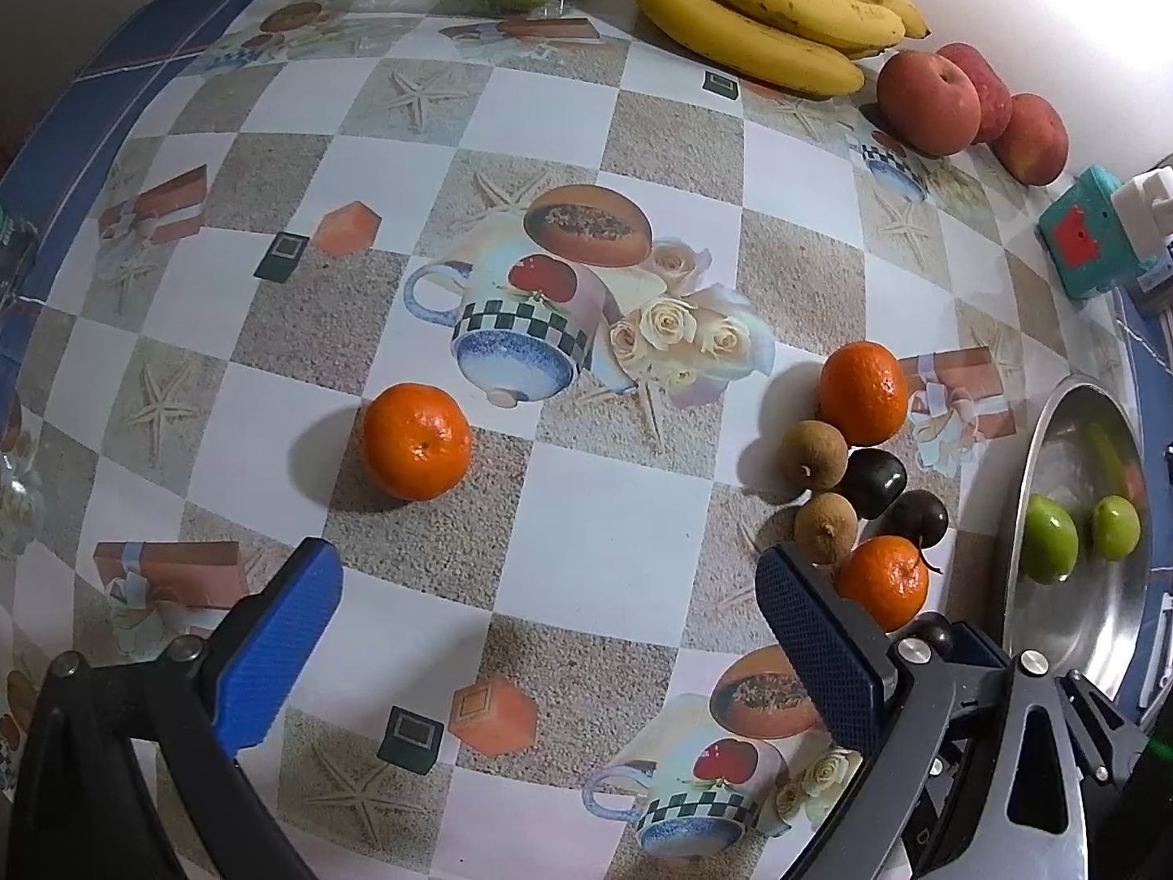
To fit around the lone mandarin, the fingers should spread four centimetres.
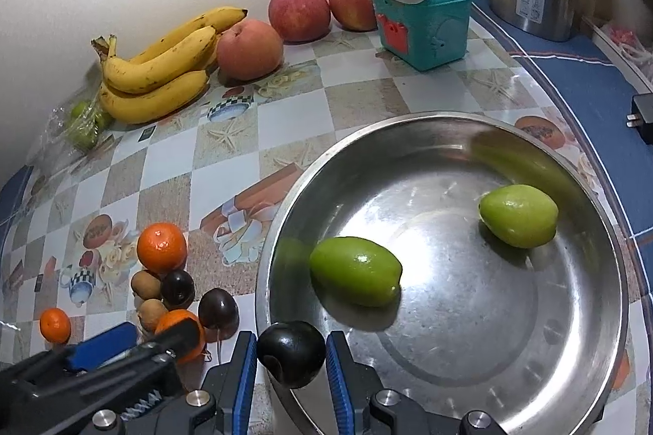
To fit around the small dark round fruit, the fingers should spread three centimetres.
